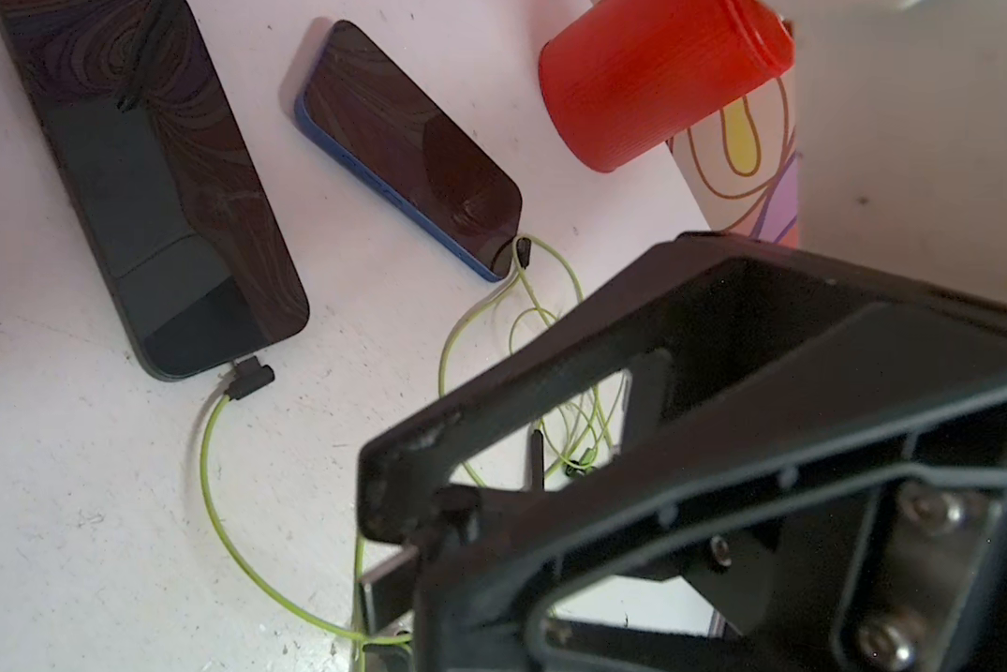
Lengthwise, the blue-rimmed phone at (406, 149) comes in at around 0.144 m.
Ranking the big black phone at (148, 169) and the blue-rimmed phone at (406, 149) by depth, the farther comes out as the blue-rimmed phone.
